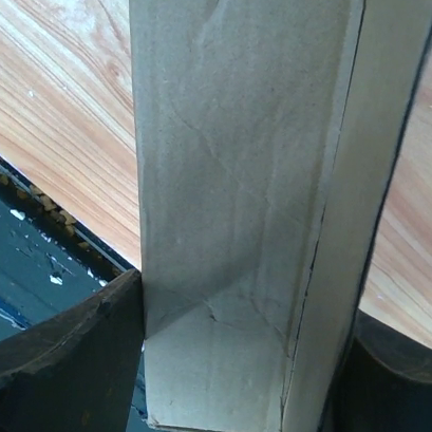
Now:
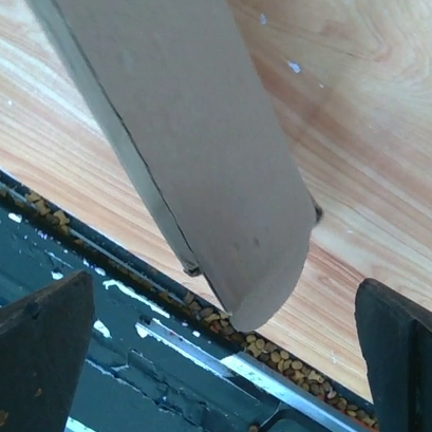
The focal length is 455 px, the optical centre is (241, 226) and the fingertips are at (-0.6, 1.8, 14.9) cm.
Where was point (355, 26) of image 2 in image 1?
out of view
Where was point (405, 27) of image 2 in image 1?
out of view
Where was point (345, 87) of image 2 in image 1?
[419, 159]
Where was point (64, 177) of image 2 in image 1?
[82, 186]
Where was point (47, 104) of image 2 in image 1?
[76, 104]
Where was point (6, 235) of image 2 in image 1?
[5, 230]
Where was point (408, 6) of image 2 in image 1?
out of view
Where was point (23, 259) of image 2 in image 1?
[20, 257]
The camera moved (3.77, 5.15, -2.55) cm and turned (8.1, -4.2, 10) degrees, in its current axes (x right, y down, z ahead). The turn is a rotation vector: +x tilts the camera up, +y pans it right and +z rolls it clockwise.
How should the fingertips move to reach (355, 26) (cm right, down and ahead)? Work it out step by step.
Match in image 1: out of view, so can't triangulate
Estimated depth ≈ 20.9 cm
Right of the camera = (x - centre x) · depth / focal length = (355 - 241) · 20.9 / 455 = 5.2 cm
Down from the camera = (y - centre y) · depth / focal length = (26 - 226) · 20.9 / 455 = -9.2 cm
Offset = (right, down, depth) - fingertips = (5.2, -9.2, 20.9) - (-0.6, 1.8, 14.9) = (5.8, -11.0, 6.0) cm
Would closing now pinch that exact spot? no
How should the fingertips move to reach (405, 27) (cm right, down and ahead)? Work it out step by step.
Match in image 1: out of view, so can't triangulate
Estimated depth ≈ 20.7 cm
Right of the camera = (x - centre x) · depth / focal length = (405 - 241) · 20.7 / 455 = 7.5 cm
Down from the camera = (y - centre y) · depth / focal length = (27 - 226) · 20.7 / 455 = -9.1 cm
Offset = (right, down, depth) - fingertips = (7.5, -9.1, 20.7) - (-0.6, 1.8, 14.9) = (8.1, -10.9, 5.8) cm
Would closing now pinch that exact spot? no
